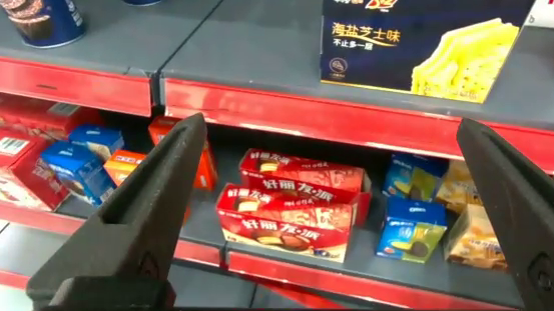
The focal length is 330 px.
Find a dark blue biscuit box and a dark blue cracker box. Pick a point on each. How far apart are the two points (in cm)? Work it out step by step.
Dark blue biscuit box: pixel (414, 231), depth ≈ 47.6 cm
Dark blue cracker box: pixel (423, 26), depth ≈ 23.7 cm
Offset in the image plane ≈ 22.7 cm
Depth offset = 47.6 - 23.7 = 23.9 cm
Straight-line distance = √(offset in the image plane² + depth offset²) = √(22.7² + 23.9²) = 33.0 cm
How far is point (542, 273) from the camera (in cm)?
7.9
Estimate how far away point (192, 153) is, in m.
0.107
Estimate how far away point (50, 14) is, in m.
0.317
